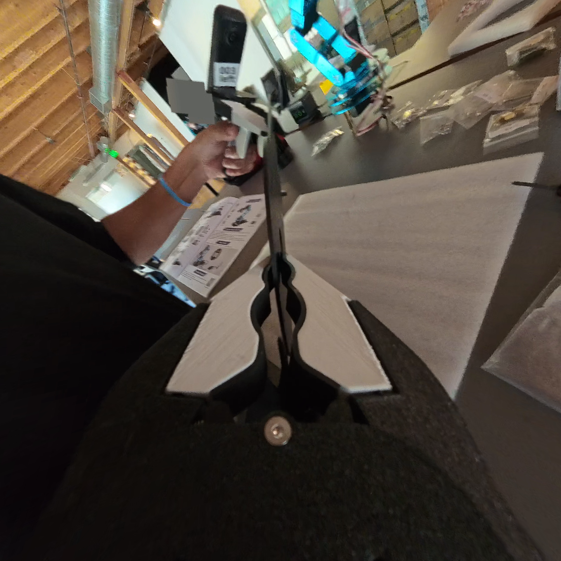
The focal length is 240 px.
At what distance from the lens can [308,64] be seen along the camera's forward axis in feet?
14.386

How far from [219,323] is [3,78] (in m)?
5.824

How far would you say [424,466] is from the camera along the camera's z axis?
0.046m

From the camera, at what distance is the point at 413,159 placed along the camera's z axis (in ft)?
1.034

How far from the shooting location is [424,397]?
0.203 ft

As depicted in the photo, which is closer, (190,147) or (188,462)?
(188,462)

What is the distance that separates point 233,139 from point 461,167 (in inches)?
11.44

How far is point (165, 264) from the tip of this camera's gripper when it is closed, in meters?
0.690

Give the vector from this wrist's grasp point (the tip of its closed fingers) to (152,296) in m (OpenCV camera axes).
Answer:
(-0.169, 0.037, 0.160)

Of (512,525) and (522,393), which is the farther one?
(522,393)

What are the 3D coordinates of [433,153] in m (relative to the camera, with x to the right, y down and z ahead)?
(0.194, -0.161, 0.298)

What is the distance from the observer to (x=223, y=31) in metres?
0.302

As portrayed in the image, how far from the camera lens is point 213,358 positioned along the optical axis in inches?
2.85

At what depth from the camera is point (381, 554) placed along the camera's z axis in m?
0.037

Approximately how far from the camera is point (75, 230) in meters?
0.347

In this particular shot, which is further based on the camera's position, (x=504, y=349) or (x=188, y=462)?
(x=504, y=349)

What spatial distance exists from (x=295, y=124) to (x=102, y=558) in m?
0.948

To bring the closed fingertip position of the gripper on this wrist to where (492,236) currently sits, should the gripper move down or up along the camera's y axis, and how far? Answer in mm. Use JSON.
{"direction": "up", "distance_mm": 22}

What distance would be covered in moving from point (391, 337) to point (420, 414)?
0.025 meters

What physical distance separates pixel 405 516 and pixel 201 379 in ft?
0.171

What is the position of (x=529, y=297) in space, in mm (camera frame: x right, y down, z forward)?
(169, 12, 160)

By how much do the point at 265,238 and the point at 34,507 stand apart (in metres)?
0.392

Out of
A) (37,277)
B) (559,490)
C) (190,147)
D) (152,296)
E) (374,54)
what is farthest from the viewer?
(374,54)

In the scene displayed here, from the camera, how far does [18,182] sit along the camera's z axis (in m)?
0.309

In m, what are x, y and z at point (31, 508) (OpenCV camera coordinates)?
(-0.152, 0.139, 0.143)

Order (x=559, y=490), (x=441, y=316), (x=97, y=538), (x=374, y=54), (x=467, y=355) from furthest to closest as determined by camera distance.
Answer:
(x=374, y=54)
(x=441, y=316)
(x=467, y=355)
(x=559, y=490)
(x=97, y=538)

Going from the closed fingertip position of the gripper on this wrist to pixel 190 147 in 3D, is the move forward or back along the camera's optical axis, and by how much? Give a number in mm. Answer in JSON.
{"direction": "forward", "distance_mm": 223}
